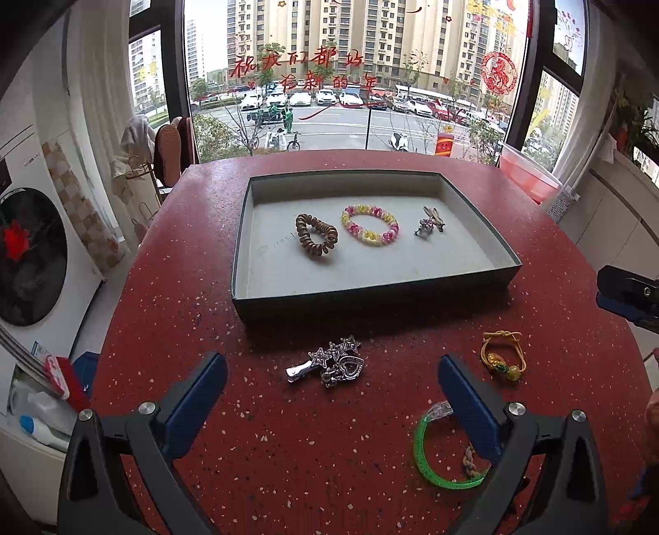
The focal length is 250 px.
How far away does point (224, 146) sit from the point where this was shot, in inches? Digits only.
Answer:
41.1
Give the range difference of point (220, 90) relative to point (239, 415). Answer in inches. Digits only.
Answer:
25.8
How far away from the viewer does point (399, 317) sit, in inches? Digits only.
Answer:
8.6
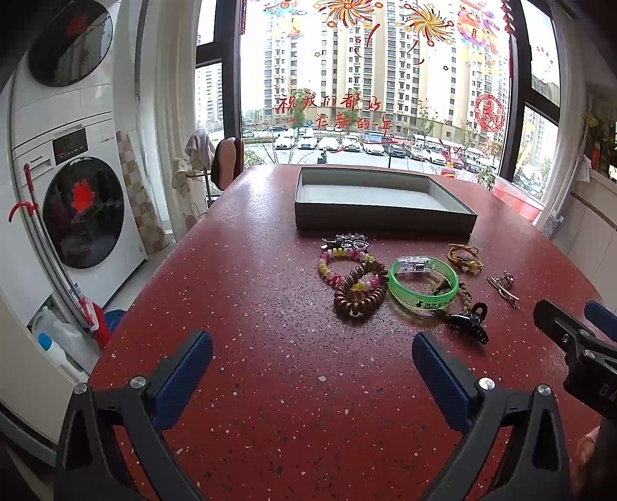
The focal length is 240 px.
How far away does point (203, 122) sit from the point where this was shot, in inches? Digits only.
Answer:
45.2
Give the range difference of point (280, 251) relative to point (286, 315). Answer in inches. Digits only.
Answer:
3.0
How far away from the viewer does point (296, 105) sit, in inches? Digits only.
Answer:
43.2
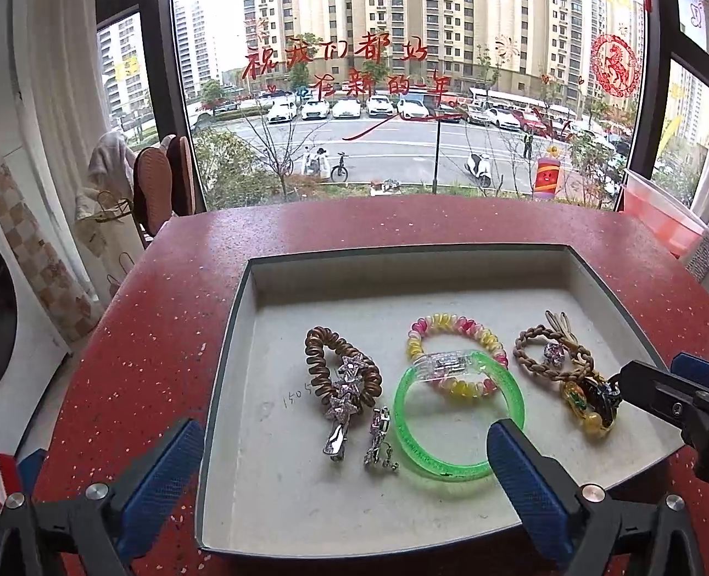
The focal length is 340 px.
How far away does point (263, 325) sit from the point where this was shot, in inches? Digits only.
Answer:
9.6
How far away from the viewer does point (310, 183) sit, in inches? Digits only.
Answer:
44.8
